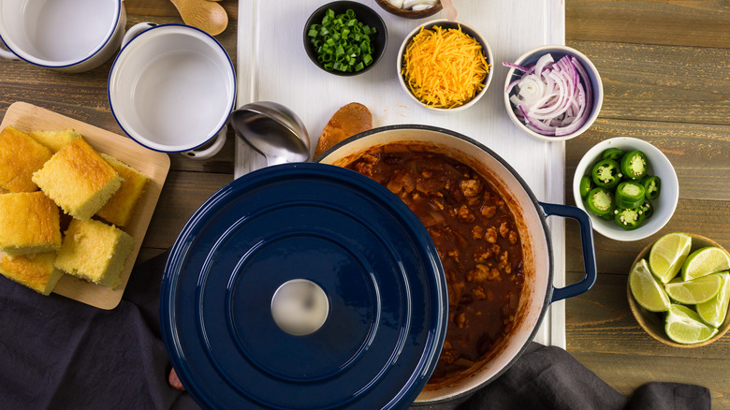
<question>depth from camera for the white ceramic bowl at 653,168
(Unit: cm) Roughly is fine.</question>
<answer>62 centimetres.</answer>
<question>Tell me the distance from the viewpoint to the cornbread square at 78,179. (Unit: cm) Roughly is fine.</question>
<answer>57 centimetres.</answer>
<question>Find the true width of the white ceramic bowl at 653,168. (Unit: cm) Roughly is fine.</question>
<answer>10 centimetres.</answer>
